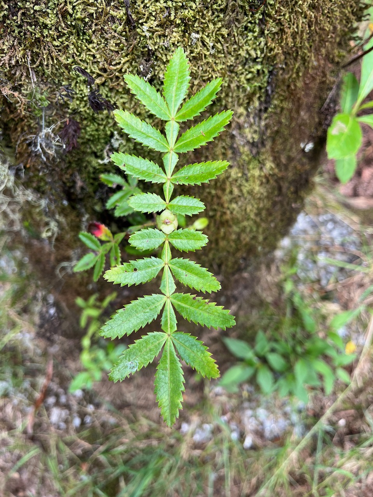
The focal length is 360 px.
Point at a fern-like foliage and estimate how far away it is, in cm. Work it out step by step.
Location: (169, 238)
Endpoints: (166, 423), (178, 51)
Size in pixels = sqrt((178 - 166)**2 + (423 - 51)**2) = 372 px
Physical size ~ 13.6 cm
Depth = focal length * physical size / size in pixels = 360 * 13.6 / 372 = 13.2 cm
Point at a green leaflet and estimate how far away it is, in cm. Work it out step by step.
Location: (169, 384)
Endpoints: (168, 337), (170, 426)
Size in pixels = sqrt((170 - 168)**2 + (426 - 337)**2) = 89 px
Physical size ~ 3.1 cm
Depth = focal length * physical size / size in pixels = 360 * 3.1 / 89 = 12.5 cm
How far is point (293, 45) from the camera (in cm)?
15.7
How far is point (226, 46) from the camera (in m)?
0.15
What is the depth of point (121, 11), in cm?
13.6
